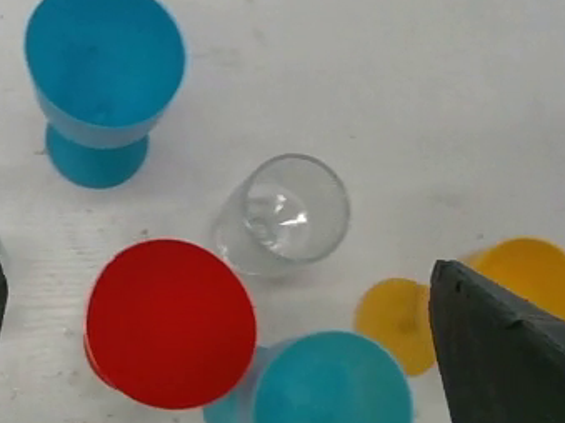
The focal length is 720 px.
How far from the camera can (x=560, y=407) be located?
3.56 inches

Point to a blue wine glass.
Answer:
(104, 65)

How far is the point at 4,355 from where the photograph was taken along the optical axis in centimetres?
47.5

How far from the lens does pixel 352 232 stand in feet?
1.851

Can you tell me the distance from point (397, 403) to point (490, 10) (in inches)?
16.09

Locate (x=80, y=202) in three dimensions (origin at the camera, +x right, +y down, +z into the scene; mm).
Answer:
(-145, -7, 510)

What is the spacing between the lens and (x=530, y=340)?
0.100m

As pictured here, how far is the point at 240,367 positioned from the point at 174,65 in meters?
0.161

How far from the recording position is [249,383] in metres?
0.371

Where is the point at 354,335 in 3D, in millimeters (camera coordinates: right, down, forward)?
(36, 63, 372)

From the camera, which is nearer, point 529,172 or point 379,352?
point 379,352

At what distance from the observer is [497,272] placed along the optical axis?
407mm

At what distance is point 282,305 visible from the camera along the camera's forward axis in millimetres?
537

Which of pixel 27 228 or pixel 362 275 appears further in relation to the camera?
pixel 362 275

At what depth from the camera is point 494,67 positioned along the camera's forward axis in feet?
2.080

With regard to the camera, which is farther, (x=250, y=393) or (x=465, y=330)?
(x=250, y=393)

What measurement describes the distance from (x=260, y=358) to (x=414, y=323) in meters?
0.196

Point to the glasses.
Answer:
(212, 270)
